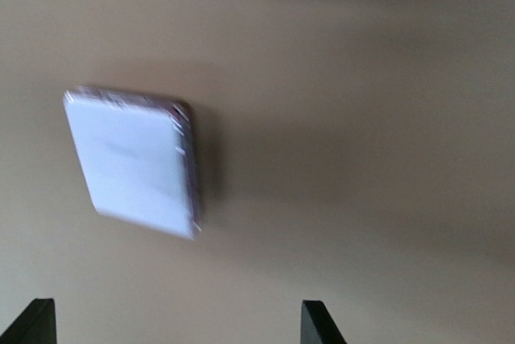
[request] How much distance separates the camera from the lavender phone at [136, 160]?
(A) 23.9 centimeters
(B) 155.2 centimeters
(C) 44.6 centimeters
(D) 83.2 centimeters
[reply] A
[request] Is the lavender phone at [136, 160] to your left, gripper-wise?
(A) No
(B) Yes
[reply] B
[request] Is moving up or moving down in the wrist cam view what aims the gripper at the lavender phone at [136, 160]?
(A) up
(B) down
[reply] A
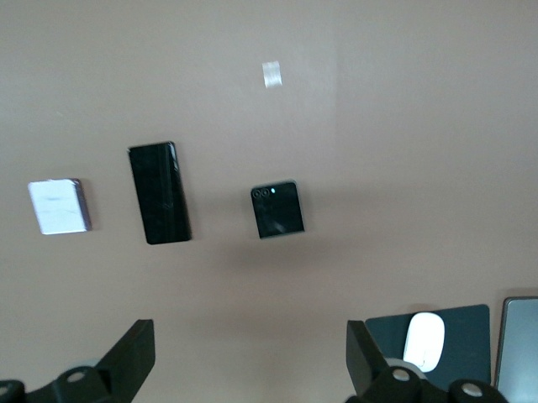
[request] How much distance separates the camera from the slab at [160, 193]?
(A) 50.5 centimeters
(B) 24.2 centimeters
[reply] A
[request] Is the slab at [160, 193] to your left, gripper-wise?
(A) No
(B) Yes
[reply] B
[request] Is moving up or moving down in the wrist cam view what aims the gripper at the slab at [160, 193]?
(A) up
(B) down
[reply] A
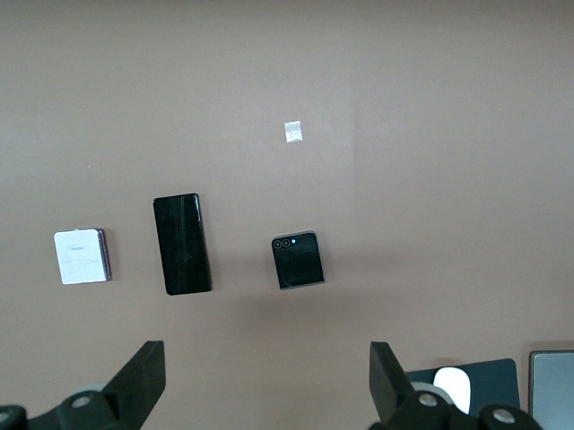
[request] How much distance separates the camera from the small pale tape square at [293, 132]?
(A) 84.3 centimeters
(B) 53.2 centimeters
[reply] B
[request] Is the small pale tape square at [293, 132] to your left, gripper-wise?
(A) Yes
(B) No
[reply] B
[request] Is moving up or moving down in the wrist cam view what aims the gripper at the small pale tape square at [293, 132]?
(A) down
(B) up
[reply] B
